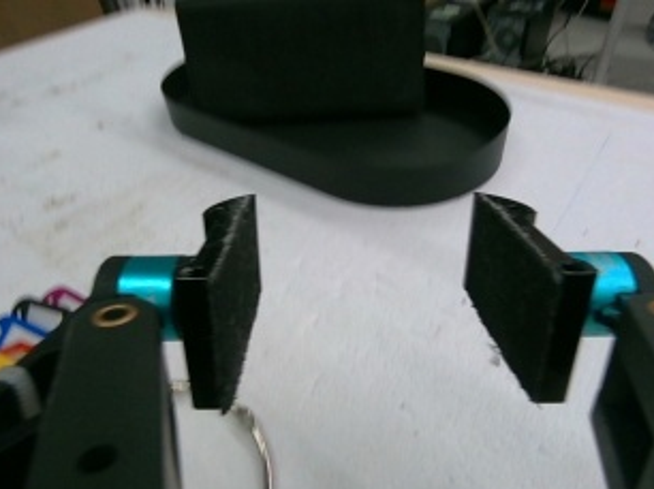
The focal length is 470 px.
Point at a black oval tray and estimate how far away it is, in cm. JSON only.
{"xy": [355, 178], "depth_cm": 27.9}
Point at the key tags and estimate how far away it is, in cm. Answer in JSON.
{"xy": [22, 325], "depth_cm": 22.3}
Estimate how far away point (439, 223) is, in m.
0.27
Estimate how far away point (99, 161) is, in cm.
35.9
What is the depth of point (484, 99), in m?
0.35
